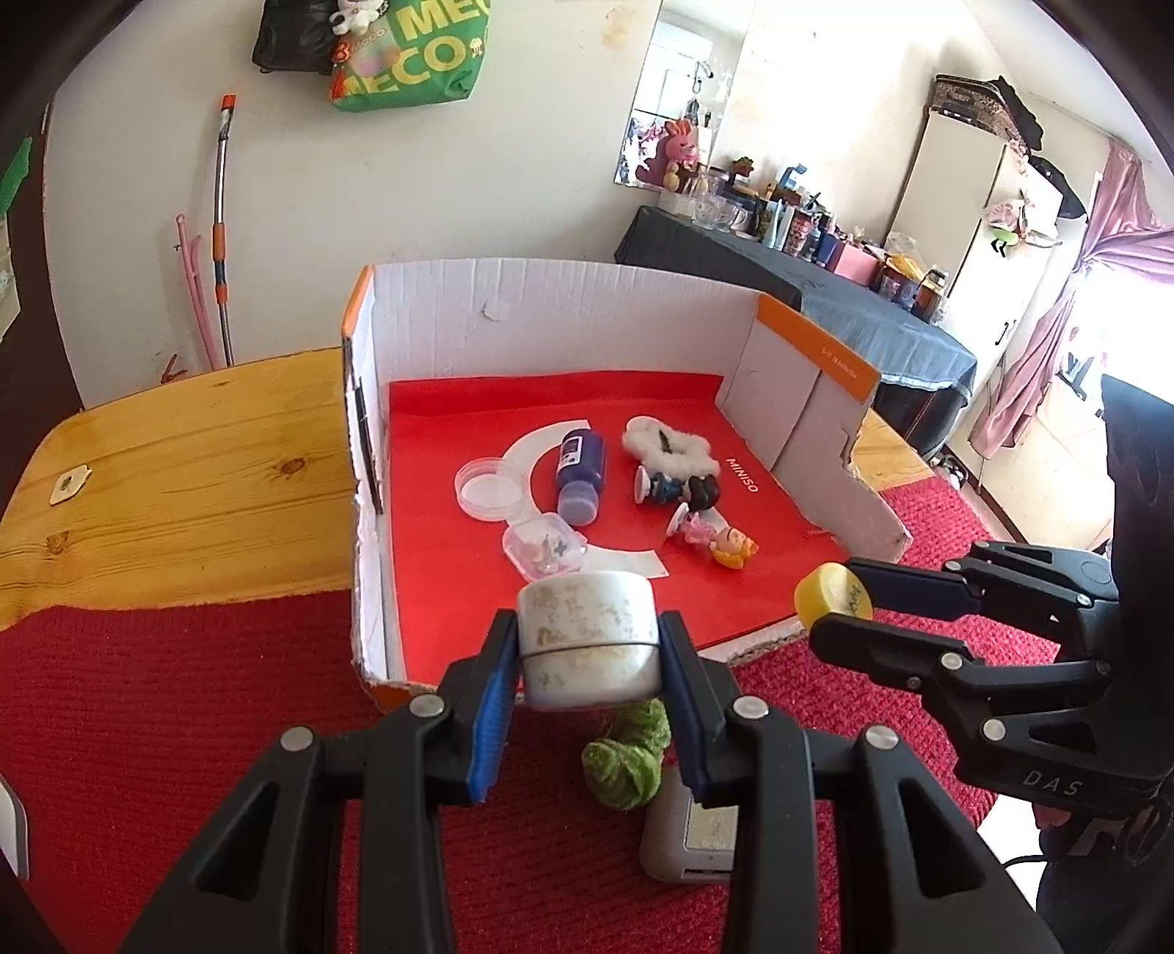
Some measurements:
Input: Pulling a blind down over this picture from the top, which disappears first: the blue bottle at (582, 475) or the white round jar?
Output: The blue bottle
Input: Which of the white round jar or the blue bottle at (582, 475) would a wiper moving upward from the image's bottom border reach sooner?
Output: The white round jar
